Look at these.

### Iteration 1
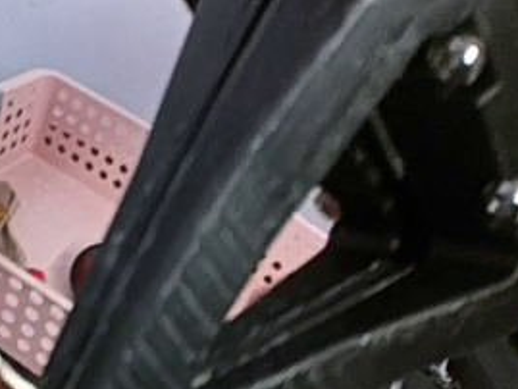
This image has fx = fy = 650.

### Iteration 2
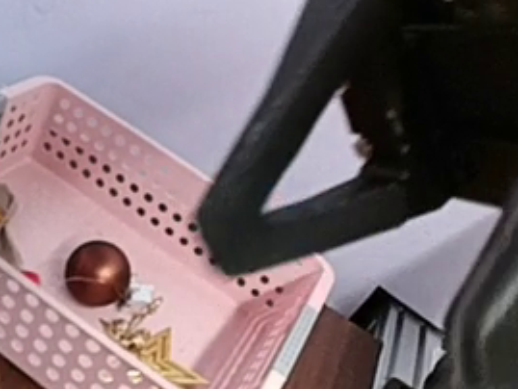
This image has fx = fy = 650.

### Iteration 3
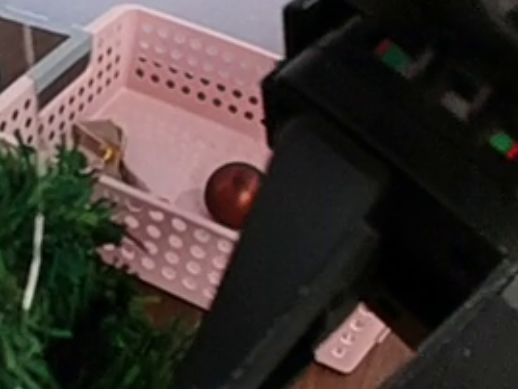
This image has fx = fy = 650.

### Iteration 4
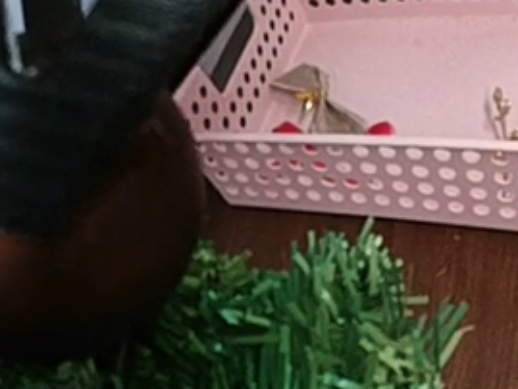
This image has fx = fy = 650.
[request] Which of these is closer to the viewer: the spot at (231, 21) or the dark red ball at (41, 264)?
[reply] the dark red ball at (41, 264)
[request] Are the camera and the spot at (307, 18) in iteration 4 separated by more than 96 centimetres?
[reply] no
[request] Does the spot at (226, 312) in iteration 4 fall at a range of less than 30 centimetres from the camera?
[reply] yes
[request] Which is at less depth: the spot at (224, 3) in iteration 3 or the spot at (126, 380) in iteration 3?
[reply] the spot at (126, 380) in iteration 3
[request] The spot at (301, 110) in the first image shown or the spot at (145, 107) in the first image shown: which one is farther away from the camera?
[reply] the spot at (145, 107) in the first image shown
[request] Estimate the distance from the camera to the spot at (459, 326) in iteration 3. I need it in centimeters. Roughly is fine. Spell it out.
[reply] nine centimetres
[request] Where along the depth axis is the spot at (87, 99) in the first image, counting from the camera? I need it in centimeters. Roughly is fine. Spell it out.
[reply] fifty-one centimetres
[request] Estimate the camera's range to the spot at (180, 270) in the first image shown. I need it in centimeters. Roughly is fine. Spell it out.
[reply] seven centimetres
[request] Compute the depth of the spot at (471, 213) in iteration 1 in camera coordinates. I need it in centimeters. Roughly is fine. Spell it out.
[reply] nine centimetres
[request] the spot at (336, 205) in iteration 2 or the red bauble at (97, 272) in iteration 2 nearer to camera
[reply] the spot at (336, 205) in iteration 2
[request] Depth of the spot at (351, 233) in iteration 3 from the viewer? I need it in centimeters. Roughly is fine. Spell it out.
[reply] ten centimetres
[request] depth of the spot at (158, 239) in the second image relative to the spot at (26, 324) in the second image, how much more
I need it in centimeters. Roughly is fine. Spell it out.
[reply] nineteen centimetres
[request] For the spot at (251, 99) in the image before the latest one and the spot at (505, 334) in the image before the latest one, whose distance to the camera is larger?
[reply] the spot at (251, 99) in the image before the latest one
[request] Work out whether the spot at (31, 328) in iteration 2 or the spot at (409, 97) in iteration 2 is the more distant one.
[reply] the spot at (31, 328) in iteration 2
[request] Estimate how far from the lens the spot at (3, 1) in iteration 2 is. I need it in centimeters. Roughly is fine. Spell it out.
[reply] sixty-four centimetres
